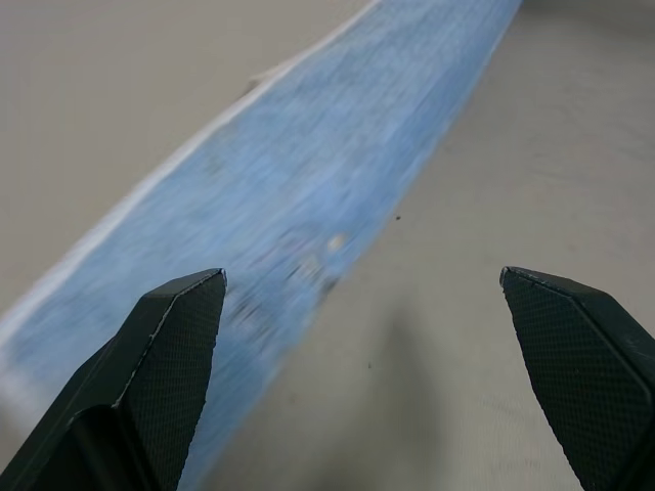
10 in — is the point at <256, 190> closer than that to the camera?
Yes.
Is the point at <575, 122> further back in the scene than the point at <27, 353>?
Yes.
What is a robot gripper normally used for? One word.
Grasping
Can you tell me whether the point at <170, 271> or the point at <331, 165> is closer to the camera?
The point at <170, 271>.
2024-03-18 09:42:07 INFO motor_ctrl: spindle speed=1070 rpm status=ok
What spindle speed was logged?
The logged spindle speed was 1070 rpm.
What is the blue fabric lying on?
The blue fabric is lying on a plain greyish-beige surface.
Camera distance of the towel near <306, 184> (inches)? Round it.
Roughly 6 in.
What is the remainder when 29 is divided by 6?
Five
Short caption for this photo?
Blue fabric between dark gripper fingers
